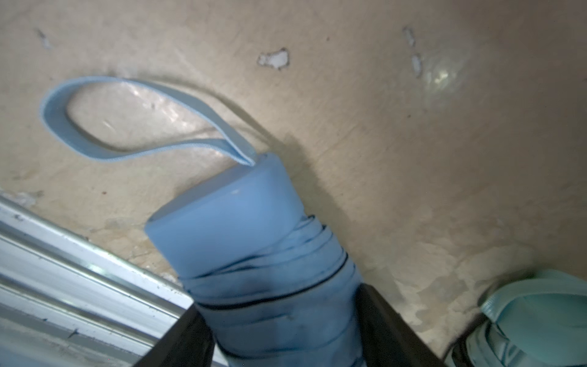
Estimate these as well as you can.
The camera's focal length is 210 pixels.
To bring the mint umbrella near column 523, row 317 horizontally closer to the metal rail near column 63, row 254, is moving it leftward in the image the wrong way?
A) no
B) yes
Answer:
A
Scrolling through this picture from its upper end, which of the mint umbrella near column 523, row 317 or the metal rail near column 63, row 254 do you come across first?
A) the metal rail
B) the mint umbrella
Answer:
A
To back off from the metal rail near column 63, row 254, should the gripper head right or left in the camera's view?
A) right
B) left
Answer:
A
